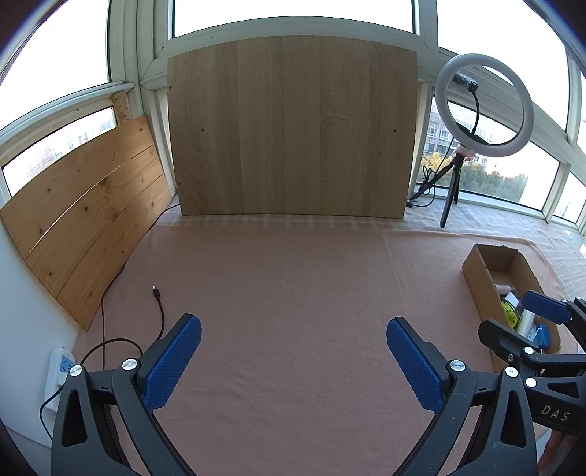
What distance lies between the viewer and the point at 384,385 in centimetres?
23.5

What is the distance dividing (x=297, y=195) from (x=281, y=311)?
0.879ft

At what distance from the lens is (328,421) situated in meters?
0.206

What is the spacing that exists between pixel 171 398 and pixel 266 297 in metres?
0.211

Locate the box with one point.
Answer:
[476, 273]

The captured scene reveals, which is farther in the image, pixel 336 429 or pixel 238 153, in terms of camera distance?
pixel 238 153

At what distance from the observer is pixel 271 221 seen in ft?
1.621

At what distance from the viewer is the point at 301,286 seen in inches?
14.16

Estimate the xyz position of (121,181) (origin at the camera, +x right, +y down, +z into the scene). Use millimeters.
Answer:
(-384, -153, 376)

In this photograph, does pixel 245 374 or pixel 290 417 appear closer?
pixel 290 417

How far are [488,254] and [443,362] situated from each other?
0.443 m

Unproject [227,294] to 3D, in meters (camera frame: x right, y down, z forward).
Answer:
(-0.109, 0.071, 0.349)

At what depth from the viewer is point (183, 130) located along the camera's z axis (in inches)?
16.20

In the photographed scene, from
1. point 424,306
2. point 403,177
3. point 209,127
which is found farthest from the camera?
point 403,177

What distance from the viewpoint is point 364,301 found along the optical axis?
33.6 centimetres

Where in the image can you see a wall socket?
(59,369)

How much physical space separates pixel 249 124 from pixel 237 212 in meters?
0.206

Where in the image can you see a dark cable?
(159, 308)

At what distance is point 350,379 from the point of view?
246 millimetres

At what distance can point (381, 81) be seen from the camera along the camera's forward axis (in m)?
0.340
